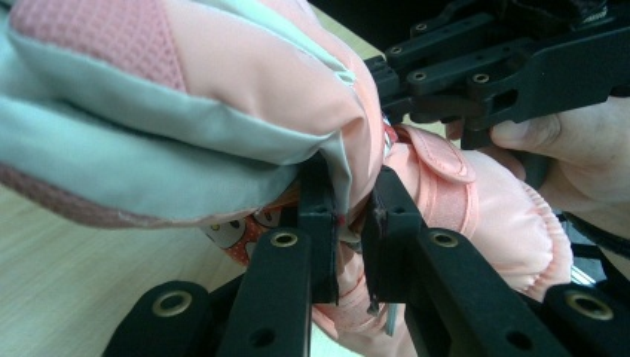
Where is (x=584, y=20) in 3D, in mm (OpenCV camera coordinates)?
(99, -58, 118)

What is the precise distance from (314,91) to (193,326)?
0.05 m

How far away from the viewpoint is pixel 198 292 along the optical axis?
0.199ft

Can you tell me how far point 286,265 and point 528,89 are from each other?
11.6 cm

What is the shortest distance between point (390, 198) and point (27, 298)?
7.99 inches

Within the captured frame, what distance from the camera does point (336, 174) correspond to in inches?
3.54

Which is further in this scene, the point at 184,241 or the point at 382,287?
the point at 184,241

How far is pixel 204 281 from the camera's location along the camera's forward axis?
0.21 m

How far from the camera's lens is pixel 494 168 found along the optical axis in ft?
0.48

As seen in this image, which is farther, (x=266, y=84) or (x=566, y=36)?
(x=566, y=36)

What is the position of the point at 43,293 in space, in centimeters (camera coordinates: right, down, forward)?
(-14.9, 6.3, 17.5)

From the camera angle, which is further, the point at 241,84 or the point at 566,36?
the point at 566,36

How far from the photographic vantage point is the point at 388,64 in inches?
6.20

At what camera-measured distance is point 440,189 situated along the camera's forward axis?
0.13 m

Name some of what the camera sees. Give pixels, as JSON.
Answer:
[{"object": "glove", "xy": [186, 112]}]

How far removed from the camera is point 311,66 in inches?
2.97

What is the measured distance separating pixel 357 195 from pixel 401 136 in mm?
64

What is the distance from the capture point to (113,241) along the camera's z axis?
7.93 inches
